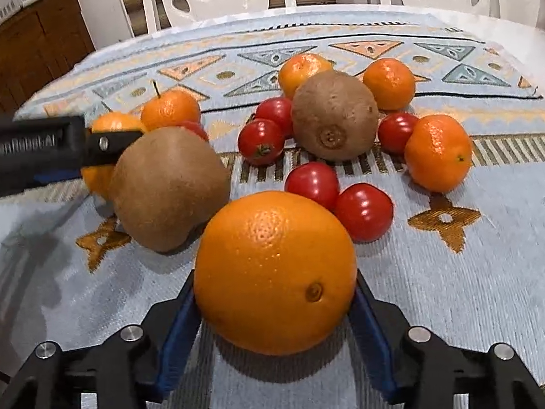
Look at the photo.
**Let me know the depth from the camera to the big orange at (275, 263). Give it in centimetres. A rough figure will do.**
9 centimetres

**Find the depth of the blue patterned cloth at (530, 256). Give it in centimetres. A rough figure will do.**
12 centimetres

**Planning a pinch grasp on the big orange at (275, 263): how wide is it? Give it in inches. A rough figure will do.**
2 inches

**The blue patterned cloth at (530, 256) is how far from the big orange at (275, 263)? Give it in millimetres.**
143 millimetres

